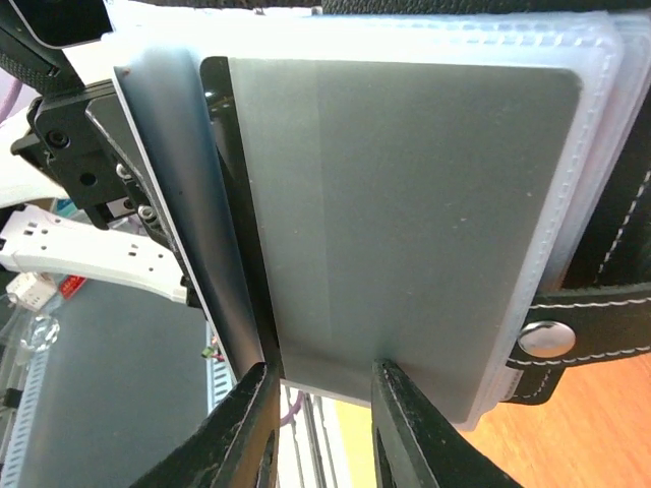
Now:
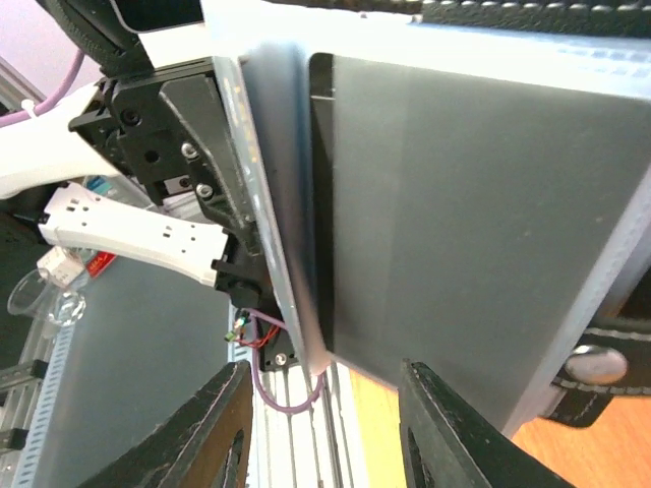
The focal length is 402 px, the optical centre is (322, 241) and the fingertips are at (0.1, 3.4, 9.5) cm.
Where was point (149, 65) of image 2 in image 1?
[78, 82]
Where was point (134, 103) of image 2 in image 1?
[61, 123]
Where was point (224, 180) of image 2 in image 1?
[154, 202]
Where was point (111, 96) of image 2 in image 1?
[34, 116]
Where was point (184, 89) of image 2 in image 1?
[111, 106]
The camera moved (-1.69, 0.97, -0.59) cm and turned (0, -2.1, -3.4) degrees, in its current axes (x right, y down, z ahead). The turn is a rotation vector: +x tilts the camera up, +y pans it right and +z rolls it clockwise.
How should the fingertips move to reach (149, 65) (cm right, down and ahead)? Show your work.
In image 1: (78, 82)
Lens distortion: small
Corrected for the turn = (78, 82) rotated by (0, 2.1, 3.4) degrees = (107, 72)
Parallax in x = 107 − 149 = -42 px
Pixels from centre = 107 − 322 = -215 px
Depth = (focal length × move right − pixels from centre × move ahead) ÷ parallax = (402 × (-1.69) − (-215) × (-0.59)) ÷ (-42) = (-679.38 − 126.85) ÷ (-42) = -806.23 ÷ (-42) = 19.2 cm
Right of the camera ≈ -8.4 cm
Down from the camera ≈ -8.5 cm
Offset = (right, down, depth) − fingertips = (-8.4, -8.5, 19.2) − (0.1, 3.4, 9.5) = (-8.5, -11.9, 9.7) cm
Between the fingers? no
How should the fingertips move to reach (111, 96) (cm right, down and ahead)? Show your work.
In image 1: (34, 116)
Lens distortion: small
Corrected for the turn = (34, 116) rotated by (0, 2.1, 3.4) degrees = (63, 103)
Parallax in x = 63 − 111 = -48 px
Pixels from centre = 63 − 322 = -259 px
Depth = (focal length × move right − pixels from centre × move ahead) ÷ parallax = (402 × (-1.69) − (-259) × (-0.59)) ÷ (-48) = (-679.38 − 152.81) ÷ (-48) = -832.19 ÷ (-48) = 17.3 cm
Right of the camera = (x − centre x) × depth ÷ focal length = (111 − 322) × 17.3 ÷ 402 = -9.1 cm
Down from the camera = (y − centre y) × depth ÷ focal length = (96 − 241) × 17.3 ÷ 402 = -6.2 cm
Offset = (right, down, depth) − fingertips = (-9.1, -6.2, 17.3) − (0.1, 3.4, 9.5) = (-9.2, -9.6, 7.8) cm
Between the fingers? no
